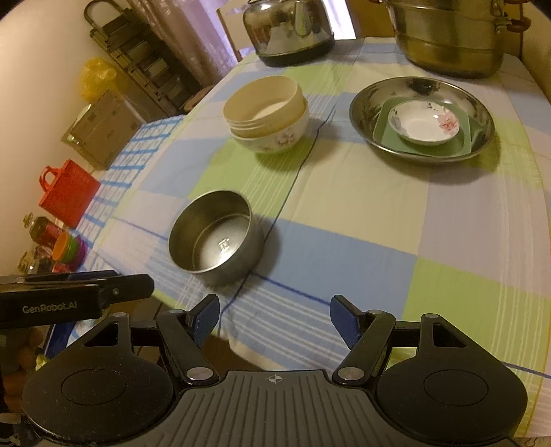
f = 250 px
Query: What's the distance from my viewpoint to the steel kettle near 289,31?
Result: It's roughly 46.1cm from the lens.
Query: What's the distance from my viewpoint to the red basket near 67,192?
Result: It's roughly 111.7cm from the lens.
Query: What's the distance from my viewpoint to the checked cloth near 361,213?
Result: It's roughly 26.5cm from the lens.
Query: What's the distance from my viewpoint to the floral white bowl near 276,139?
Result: It's roughly 31.7cm from the lens.
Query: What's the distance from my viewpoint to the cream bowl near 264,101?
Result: It's roughly 37.1cm from the lens.
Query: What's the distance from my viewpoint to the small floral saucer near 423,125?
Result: It's roughly 29.1cm from the lens.
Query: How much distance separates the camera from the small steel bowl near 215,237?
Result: The camera is 32.0cm from the small steel bowl near 215,237.
